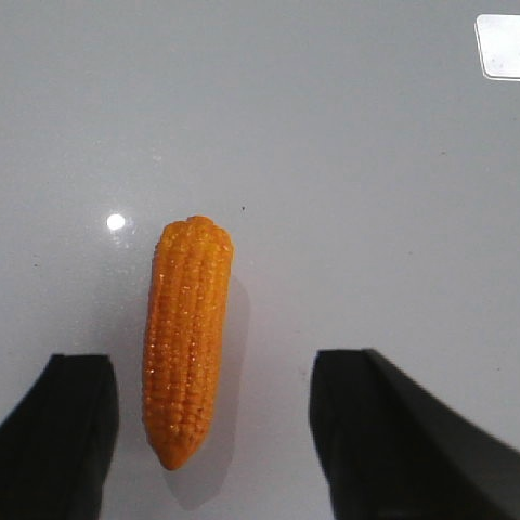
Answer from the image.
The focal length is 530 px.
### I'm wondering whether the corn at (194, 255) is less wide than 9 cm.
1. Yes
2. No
1

